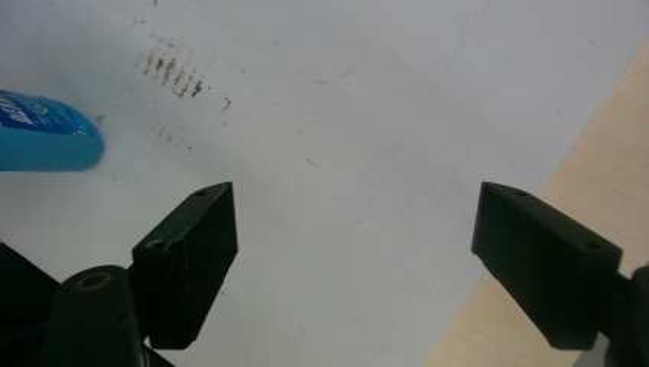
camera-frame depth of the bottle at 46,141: 26.1 cm
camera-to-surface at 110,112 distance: 32.3 cm
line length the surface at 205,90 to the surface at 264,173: 9.6 cm
